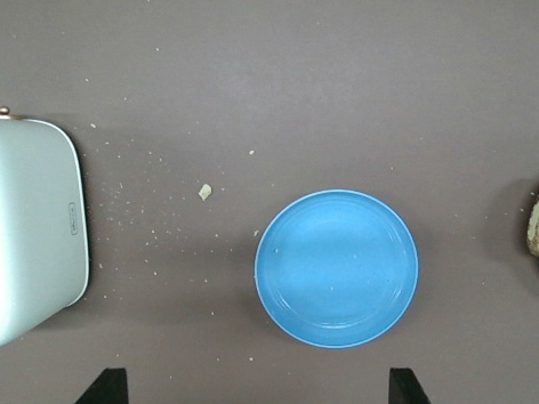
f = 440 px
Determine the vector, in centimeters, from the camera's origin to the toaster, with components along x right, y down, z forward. (-25.8, -1.5, 39.5)
